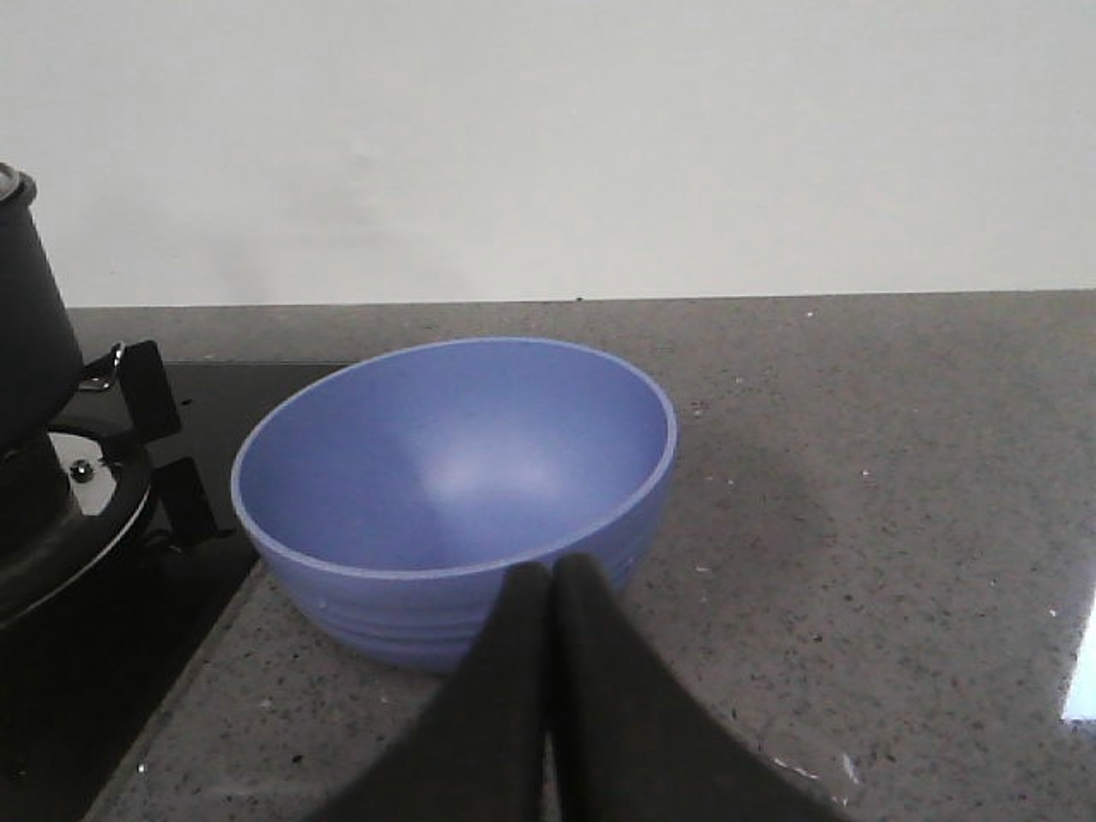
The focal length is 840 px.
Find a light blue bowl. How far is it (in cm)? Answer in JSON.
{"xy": [432, 466], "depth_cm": 35.3}
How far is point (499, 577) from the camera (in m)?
0.227
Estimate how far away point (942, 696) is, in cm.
26.6
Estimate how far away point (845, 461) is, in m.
0.384
